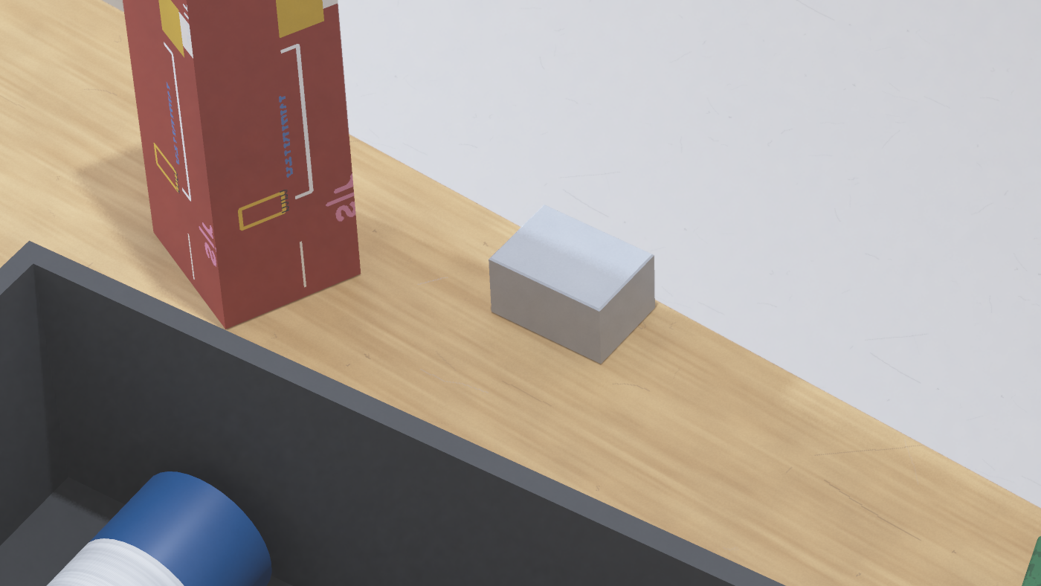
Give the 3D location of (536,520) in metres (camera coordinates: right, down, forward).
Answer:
(0.006, 0.081, 1.415)

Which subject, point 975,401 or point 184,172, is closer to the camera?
point 184,172

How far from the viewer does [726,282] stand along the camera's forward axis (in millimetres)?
2937

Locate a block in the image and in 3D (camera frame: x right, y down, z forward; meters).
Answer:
(572, 283), at (0.021, -0.004, 1.608)

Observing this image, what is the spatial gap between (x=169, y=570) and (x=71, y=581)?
3.6cm

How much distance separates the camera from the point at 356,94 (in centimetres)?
310.0

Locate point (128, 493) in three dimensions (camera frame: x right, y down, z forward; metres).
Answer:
(-0.153, 0.078, 1.562)

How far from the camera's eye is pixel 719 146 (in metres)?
3.042

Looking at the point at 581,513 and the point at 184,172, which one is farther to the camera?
the point at 184,172

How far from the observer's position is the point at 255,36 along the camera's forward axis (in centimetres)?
154.7

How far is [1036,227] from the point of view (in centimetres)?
296.7

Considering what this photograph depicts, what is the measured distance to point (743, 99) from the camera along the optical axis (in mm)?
3081

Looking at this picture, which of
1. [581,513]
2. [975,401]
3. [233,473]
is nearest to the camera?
[581,513]

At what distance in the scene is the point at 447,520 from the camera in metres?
1.447

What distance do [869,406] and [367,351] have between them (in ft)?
4.110

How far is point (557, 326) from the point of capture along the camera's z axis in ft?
5.317

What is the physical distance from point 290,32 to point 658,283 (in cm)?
139.9

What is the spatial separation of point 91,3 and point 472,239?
0.771 feet
